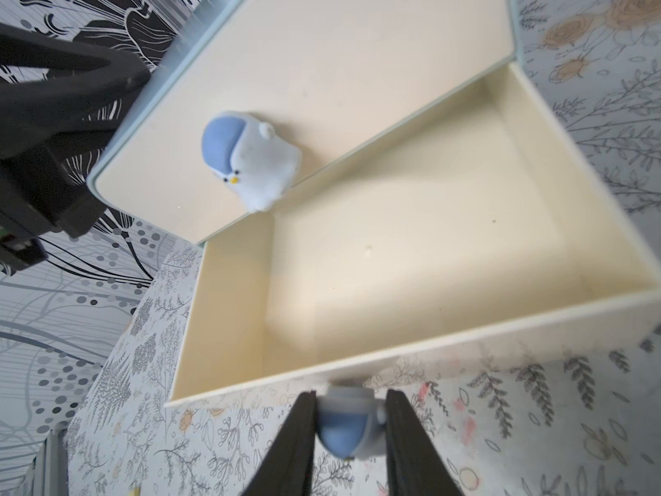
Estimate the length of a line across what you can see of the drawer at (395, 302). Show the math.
True span ≈ 12.8 cm
Edge pixels: (246, 389), (601, 184)
Span in the image = sqrt((601 - 246)^2 + (389 - 184)^2) = 410 px
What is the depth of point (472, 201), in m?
0.12
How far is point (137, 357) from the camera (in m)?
0.42
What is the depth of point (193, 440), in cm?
26.6
